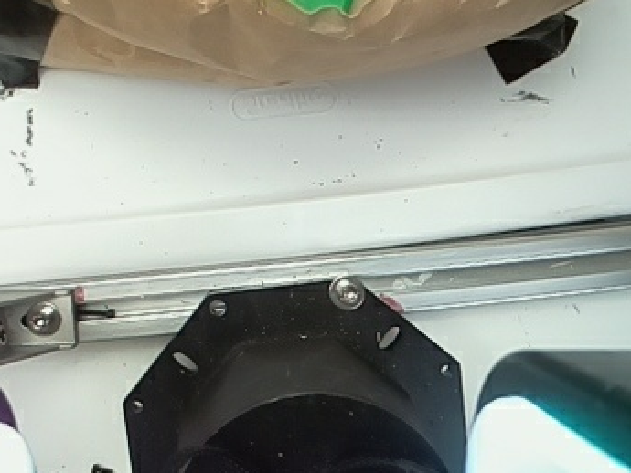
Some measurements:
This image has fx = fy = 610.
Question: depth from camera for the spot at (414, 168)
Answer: Maybe 28.6 cm.

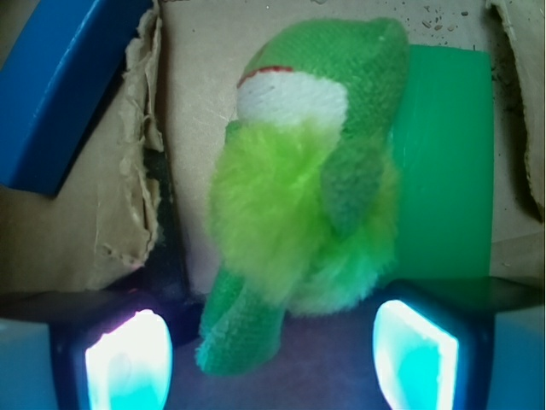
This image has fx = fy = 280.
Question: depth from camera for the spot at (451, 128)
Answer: Maybe 6.6 cm.

